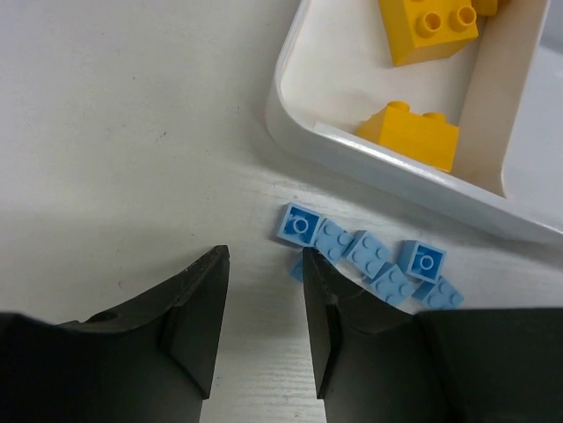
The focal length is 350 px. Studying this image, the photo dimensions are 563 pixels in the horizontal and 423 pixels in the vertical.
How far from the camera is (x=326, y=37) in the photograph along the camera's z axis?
0.161 metres

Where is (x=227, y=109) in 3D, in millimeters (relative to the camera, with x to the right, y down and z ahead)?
(-26, -48, 156)

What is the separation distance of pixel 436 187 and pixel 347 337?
3.44 inches

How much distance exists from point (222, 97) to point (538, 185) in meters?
0.164

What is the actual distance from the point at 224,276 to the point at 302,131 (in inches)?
2.53

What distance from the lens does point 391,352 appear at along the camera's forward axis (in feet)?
0.150

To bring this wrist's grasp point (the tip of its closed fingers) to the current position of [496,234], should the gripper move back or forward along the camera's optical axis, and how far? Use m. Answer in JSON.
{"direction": "forward", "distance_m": 0.022}

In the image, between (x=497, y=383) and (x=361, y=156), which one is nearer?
(x=497, y=383)

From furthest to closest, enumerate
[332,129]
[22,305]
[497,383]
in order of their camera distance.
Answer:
[22,305], [332,129], [497,383]

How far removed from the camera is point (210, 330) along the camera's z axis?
4.39 inches

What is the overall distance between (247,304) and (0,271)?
0.341 feet

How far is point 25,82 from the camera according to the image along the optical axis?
0.145m

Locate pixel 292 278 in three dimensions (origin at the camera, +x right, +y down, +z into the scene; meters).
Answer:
(0.004, 0.028, 0.159)

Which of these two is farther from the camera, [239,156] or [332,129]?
[239,156]

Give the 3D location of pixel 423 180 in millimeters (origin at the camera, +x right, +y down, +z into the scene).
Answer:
(51, -13, 126)

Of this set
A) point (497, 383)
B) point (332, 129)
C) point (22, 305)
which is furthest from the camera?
point (22, 305)

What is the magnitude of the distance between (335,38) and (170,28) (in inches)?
2.99

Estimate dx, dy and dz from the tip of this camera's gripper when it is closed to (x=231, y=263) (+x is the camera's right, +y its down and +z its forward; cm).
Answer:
(-1.8, 0.5, 0.6)

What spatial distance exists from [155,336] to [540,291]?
194mm

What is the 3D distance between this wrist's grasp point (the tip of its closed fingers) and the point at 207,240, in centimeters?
2.9

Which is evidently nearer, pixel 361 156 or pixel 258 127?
pixel 361 156

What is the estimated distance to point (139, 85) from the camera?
151mm

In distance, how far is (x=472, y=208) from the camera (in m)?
0.140

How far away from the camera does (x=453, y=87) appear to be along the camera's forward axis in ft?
0.554

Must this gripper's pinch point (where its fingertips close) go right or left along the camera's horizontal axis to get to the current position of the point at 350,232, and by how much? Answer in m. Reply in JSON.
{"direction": "right", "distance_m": 0.037}

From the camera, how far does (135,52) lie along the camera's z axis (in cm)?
15.1

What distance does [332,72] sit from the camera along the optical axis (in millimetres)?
161
